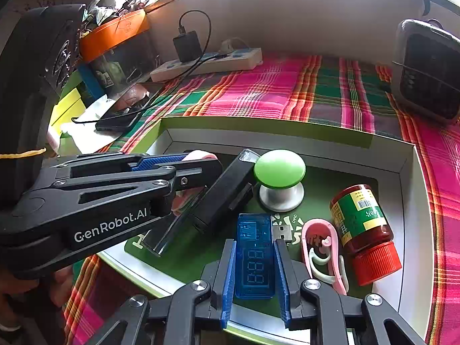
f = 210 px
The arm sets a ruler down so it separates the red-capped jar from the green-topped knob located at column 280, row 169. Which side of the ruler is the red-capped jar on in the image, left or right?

right

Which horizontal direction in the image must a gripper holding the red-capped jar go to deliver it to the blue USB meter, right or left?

left

